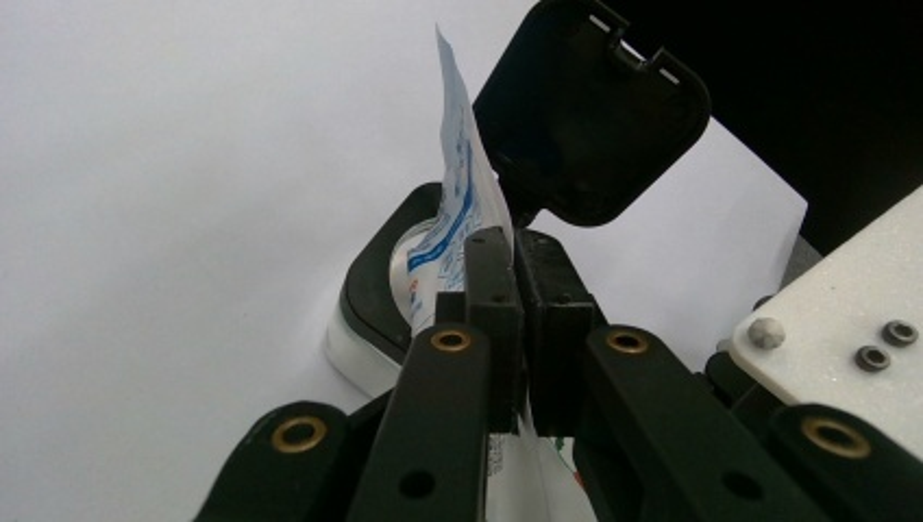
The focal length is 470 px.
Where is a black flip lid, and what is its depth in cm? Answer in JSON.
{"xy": [593, 107], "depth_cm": 16.9}
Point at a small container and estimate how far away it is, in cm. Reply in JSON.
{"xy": [375, 294], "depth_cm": 16.6}
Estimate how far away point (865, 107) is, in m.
0.64
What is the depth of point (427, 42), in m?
0.35
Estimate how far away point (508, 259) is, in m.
0.10
